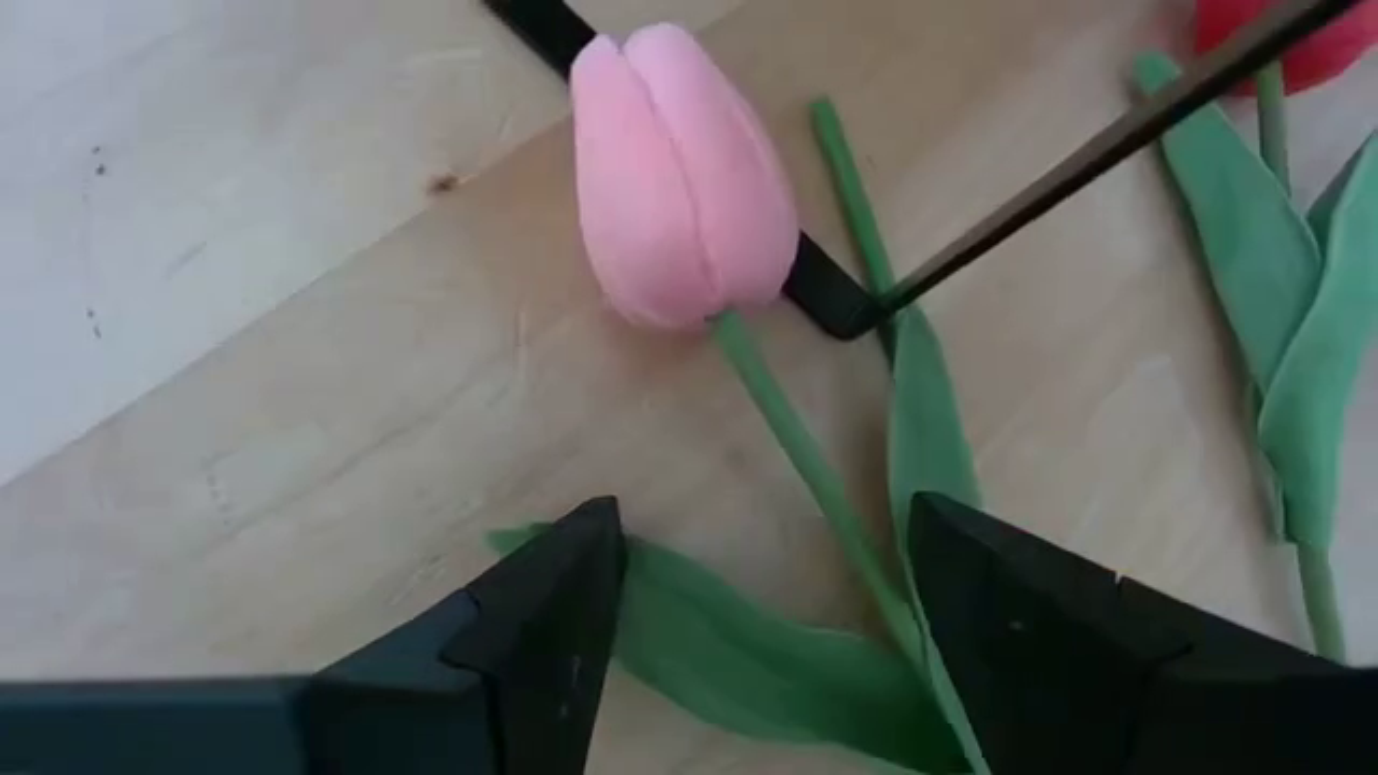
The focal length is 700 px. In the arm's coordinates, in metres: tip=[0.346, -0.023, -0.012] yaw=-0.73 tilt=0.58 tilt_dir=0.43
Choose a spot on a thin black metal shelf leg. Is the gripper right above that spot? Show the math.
Thin black metal shelf leg: pixel (830, 291)
Spot straight below the gripper: (758, 515)
Offset right in the image: about 0.011 m
Offset up in the image: about 0.037 m
Image right, in the arm's axes = (cos(yaw), sin(yaw)) = (cos(-0.73), sin(-0.73)) = (0.745, -0.667)
Image up, in the arm's axes = (-sin(yaw), cos(yaw)) = (0.667, 0.745)
Move = offset right * image right + offset up * image up = 0.011 * (0.745, -0.667) + 0.037 * (0.667, 0.745) = (0.033, 0.020) m
Goal = tip + move = (0.346, -0.023) + (0.033, 0.020) = (0.379, -0.003) m
Length of the move = sqrt(0.033^2 + 0.020^2) = 0.039 m
Lined up (within 0.02 m)? 0.039 >= 0.02, so no
